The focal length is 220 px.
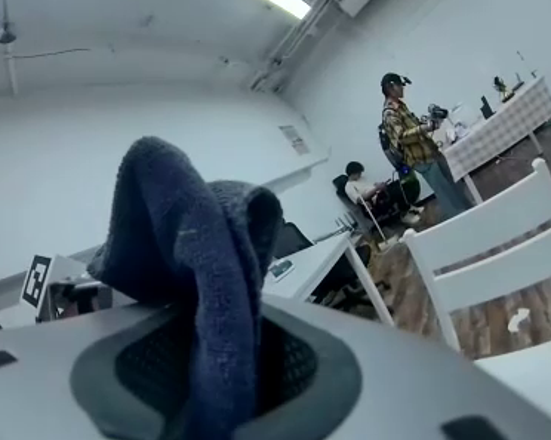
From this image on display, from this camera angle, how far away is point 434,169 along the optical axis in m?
1.861

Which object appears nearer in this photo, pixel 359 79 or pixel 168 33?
pixel 168 33

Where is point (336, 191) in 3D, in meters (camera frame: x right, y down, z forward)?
(0.993, -0.434, 3.614)

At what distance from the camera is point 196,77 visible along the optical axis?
92.21 inches

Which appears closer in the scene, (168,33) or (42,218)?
(42,218)

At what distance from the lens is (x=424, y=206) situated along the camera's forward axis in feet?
10.188

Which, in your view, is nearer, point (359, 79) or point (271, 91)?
point (359, 79)

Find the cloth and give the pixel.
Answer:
(197, 249)

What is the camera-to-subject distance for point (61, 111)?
1.194 m

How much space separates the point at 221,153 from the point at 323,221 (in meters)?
1.670

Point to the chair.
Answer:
(501, 249)

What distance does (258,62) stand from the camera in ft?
9.123

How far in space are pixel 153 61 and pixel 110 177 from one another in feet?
4.583

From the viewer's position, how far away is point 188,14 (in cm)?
157.8

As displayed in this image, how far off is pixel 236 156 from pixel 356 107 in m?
2.196

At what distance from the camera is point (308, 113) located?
145.06 inches

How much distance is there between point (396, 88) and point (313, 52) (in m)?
2.112

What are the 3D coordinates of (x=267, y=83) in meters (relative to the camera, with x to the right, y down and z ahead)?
(-0.064, -2.263, 3.337)

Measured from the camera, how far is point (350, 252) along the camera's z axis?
145.4cm
